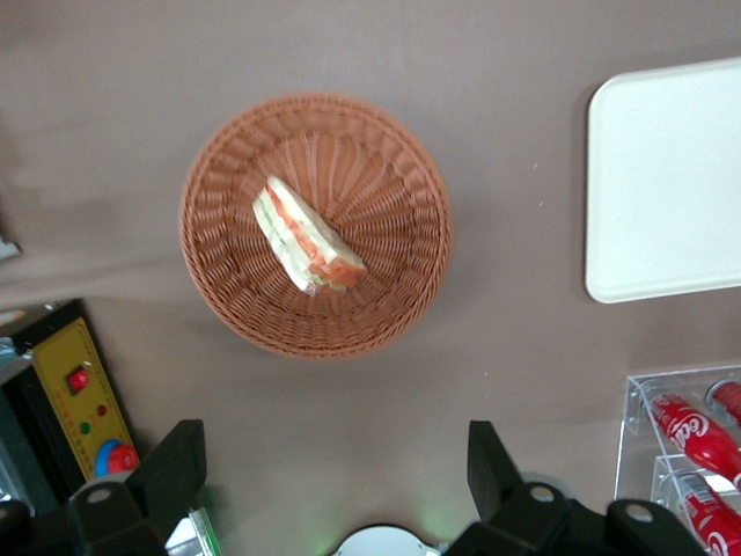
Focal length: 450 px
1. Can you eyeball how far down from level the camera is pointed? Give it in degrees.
roughly 72°
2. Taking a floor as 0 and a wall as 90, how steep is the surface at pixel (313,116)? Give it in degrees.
roughly 59°
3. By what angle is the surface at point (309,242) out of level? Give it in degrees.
roughly 53°
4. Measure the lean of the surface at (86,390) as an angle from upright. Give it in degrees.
roughly 1°
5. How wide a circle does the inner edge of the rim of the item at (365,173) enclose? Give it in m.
roughly 0.27 meters
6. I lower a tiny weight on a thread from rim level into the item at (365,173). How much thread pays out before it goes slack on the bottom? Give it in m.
roughly 0.04 meters
